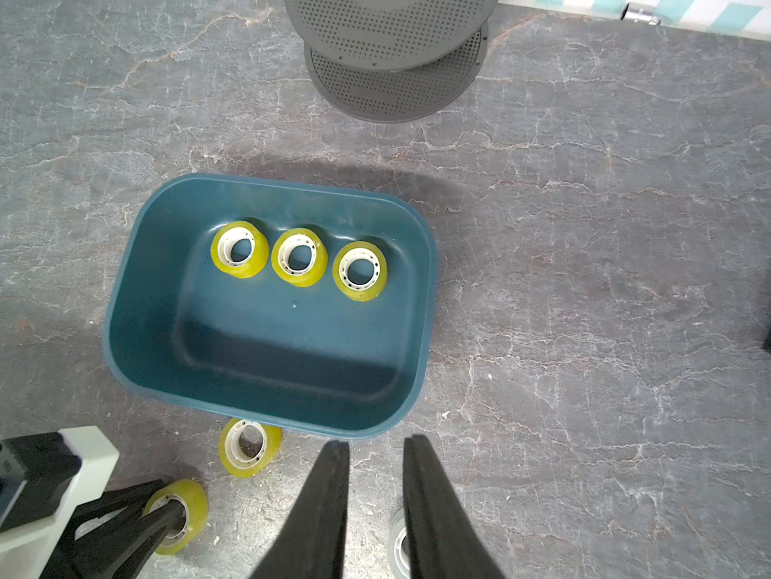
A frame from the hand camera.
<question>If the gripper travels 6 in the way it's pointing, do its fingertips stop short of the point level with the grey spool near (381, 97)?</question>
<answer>Yes</answer>
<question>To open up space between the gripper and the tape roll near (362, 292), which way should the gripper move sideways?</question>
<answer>Right</answer>
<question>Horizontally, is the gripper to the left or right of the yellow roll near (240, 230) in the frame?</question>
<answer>Right</answer>
